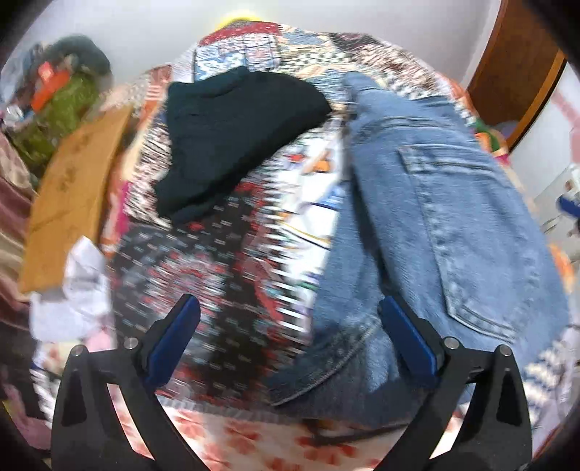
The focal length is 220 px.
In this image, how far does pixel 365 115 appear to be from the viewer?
153 millimetres

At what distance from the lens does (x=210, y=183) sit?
0.254 meters

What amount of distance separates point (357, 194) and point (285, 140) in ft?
0.420

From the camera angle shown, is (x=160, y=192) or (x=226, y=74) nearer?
(x=160, y=192)

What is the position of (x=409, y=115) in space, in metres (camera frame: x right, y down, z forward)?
(0.092, -0.092, 0.138)

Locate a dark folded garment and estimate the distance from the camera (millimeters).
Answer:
(232, 141), 259 millimeters

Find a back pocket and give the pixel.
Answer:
[468, 232]

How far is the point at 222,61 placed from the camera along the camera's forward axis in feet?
1.372

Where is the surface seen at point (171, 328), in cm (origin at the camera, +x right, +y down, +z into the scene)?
(-4.7, 3.7, 7.2)

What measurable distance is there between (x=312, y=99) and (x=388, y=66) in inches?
14.19

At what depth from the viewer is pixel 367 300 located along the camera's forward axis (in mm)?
122

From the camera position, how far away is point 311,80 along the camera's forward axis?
0.314 meters

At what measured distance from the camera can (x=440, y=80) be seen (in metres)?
0.378

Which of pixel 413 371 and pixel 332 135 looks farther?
pixel 332 135

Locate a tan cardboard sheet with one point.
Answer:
[76,203]

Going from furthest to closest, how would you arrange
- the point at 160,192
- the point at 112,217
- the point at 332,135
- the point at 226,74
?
the point at 226,74 → the point at 112,217 → the point at 160,192 → the point at 332,135

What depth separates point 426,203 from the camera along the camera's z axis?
117 mm

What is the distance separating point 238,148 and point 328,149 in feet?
0.365

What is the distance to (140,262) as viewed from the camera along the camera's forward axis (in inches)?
8.77

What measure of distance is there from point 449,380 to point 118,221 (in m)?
0.372
